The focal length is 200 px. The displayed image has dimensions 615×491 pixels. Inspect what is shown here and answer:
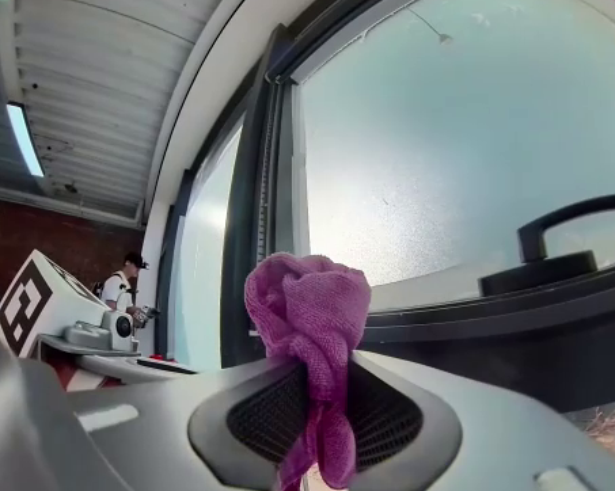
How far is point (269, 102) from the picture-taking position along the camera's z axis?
562 mm

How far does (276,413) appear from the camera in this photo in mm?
68

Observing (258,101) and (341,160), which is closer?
(341,160)

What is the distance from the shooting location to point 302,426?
85 millimetres

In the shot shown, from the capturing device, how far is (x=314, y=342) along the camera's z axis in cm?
9.1

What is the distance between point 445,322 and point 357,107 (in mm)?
434

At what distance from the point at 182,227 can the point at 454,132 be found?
2048mm

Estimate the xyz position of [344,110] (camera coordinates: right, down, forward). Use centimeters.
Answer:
(7.6, -30.9, 41.7)

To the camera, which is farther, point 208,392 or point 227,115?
point 227,115

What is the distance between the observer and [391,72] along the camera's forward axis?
0.329m

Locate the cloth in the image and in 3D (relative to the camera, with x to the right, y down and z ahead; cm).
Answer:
[306,307], at (-0.1, 3.0, 9.7)

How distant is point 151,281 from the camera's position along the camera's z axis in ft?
7.135

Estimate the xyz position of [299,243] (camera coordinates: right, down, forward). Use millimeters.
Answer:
(-17, -4, 427)

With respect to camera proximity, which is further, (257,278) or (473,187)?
(473,187)

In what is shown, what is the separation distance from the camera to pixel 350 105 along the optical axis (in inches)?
15.90

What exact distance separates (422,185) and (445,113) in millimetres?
126

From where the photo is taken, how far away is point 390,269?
270 mm

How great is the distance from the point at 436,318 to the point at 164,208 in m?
3.120
